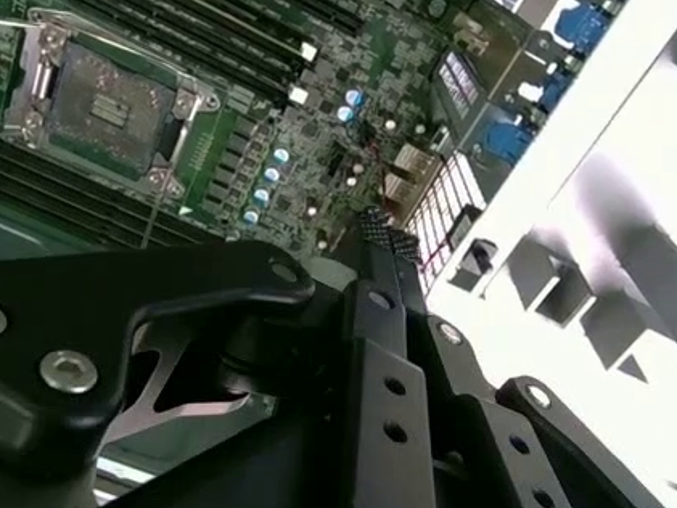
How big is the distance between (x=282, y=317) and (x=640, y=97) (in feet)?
1.02

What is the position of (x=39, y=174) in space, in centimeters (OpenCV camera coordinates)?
(-16.9, -4.5, 35.9)

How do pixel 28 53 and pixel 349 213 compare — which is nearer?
pixel 28 53

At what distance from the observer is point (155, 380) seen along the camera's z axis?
9.7cm

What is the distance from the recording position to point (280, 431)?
3.27 inches

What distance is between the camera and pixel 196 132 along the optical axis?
0.35 meters

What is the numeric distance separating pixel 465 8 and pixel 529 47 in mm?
106

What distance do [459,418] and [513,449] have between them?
0.01 metres

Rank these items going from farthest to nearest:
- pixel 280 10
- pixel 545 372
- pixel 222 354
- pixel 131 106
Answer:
1. pixel 545 372
2. pixel 131 106
3. pixel 280 10
4. pixel 222 354

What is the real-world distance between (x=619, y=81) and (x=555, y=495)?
0.456 feet

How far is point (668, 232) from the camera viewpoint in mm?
387

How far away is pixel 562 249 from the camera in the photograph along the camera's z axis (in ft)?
1.29

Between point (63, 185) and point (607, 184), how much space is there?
1.022ft

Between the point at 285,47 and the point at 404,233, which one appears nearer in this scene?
the point at 404,233

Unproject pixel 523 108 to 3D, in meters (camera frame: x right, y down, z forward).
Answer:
(0.064, -0.050, 0.227)

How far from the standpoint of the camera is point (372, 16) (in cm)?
32.1

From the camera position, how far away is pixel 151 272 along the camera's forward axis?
9.6cm

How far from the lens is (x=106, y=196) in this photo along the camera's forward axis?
36.5cm

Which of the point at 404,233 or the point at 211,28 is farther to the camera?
the point at 211,28

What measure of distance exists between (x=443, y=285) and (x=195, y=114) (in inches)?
7.39

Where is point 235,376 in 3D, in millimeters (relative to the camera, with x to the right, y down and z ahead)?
(-17, 21, 107)

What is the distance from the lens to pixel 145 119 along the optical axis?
34.3 centimetres

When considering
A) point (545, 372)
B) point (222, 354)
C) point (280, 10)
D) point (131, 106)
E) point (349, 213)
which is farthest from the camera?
point (545, 372)
